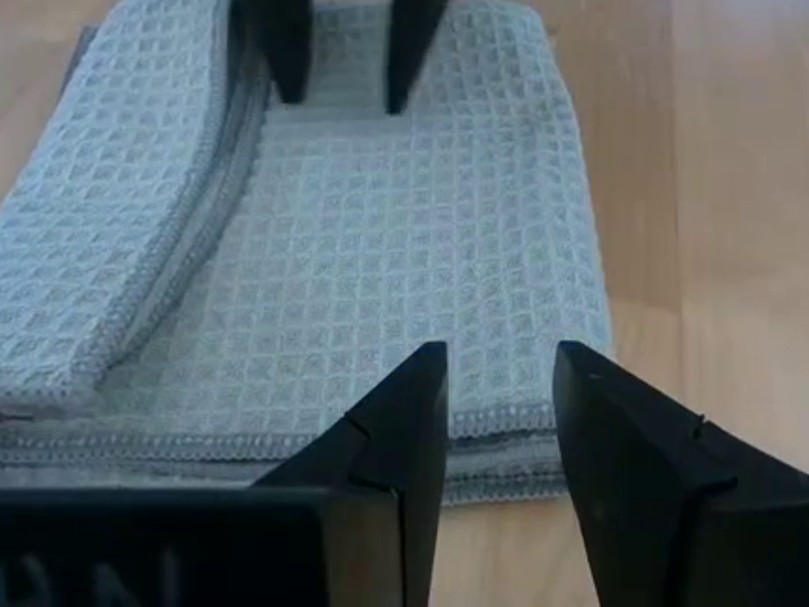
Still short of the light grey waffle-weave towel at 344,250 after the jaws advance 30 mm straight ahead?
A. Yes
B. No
A
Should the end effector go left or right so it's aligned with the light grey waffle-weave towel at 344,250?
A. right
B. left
B
